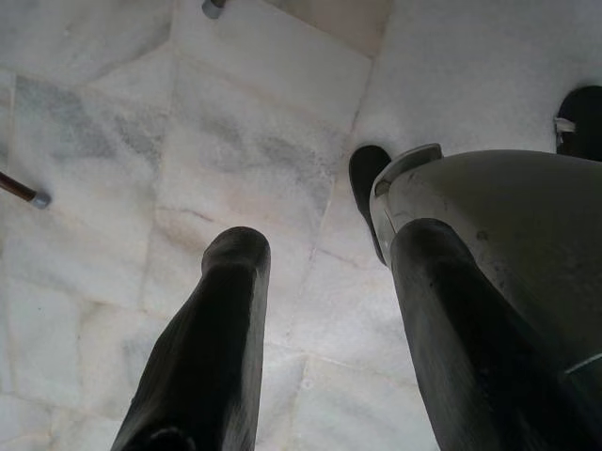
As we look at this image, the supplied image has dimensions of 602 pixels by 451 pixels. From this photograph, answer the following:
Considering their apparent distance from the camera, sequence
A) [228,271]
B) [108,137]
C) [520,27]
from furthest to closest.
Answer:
[108,137], [520,27], [228,271]

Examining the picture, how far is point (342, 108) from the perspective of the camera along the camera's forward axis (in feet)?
1.784

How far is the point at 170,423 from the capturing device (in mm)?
64

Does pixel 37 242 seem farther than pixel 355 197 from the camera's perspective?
Yes

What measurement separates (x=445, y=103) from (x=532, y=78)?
11.6 centimetres

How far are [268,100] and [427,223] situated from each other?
1.630ft

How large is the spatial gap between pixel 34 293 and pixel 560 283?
0.792 meters

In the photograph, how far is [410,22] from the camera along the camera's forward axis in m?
0.509

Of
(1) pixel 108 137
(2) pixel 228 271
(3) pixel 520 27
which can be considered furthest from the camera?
(1) pixel 108 137

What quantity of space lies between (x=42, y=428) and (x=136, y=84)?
2.213 feet

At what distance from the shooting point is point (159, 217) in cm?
61.1

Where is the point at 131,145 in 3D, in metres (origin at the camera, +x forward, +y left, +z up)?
(0.588, 0.266, 0.122)

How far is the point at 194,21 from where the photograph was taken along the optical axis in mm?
535

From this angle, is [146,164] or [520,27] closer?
[520,27]

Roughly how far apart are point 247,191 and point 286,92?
0.155 meters

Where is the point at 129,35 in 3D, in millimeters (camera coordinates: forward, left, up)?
(548, 251, 272)

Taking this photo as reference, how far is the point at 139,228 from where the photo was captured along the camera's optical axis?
620 millimetres

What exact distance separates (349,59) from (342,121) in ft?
0.274

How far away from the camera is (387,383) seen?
0.639 m

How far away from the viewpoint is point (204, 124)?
569mm

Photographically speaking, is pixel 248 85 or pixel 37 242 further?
pixel 37 242

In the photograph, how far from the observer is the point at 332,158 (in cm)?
56.2

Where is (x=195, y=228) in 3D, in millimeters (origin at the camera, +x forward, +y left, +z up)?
(609, 173, -7)
